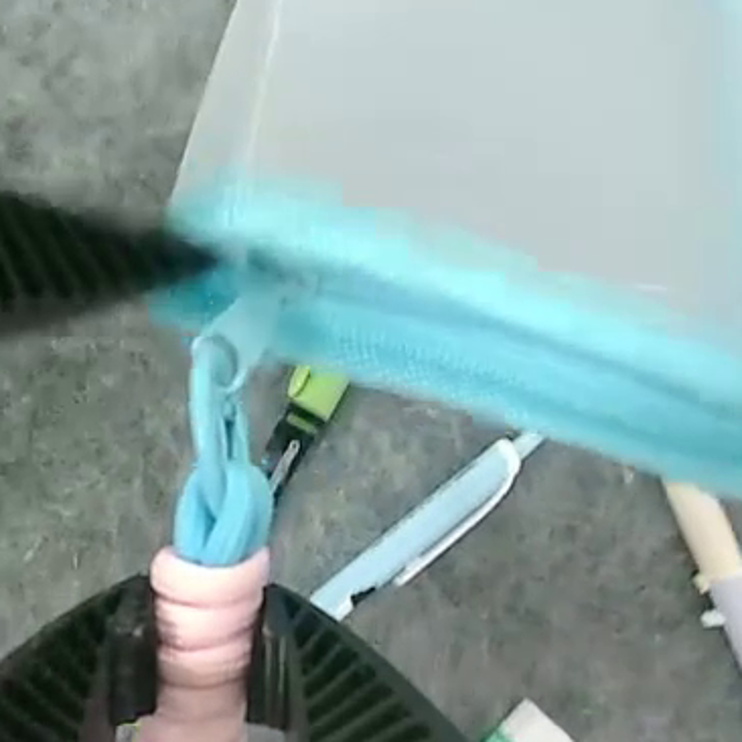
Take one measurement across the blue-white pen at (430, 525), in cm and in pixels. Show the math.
Real span ≈ 1.6 cm
Opposite edges: (414, 506), (448, 547)
Span in the image = √((448 − 414)² + (547 − 506)²) = 53 px
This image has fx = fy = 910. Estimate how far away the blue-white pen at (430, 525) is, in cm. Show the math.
Depth = focal length × real span ÷ span in the image = 910 × 1.6 ÷ 53 = 27.5 cm
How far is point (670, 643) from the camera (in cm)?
27.3
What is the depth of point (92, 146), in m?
0.246
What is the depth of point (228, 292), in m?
0.136
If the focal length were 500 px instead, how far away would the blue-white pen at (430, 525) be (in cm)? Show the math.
Depth = focal length × real span ÷ span in the image = 500 × 1.6 ÷ 53 = 15.1 cm
